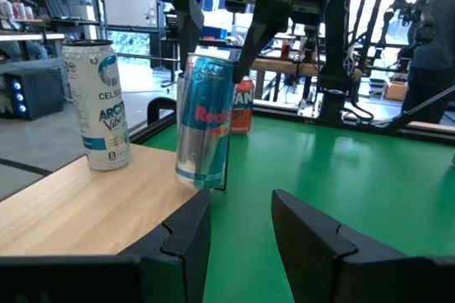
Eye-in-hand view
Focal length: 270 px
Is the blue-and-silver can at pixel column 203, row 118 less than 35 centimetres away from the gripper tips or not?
yes
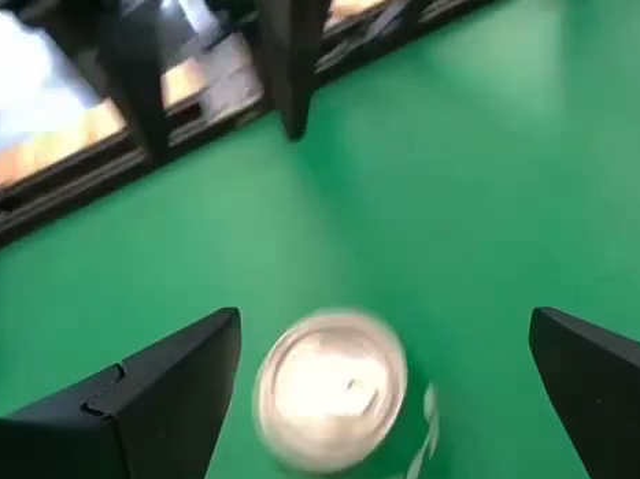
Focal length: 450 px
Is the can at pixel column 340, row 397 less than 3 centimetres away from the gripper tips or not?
no
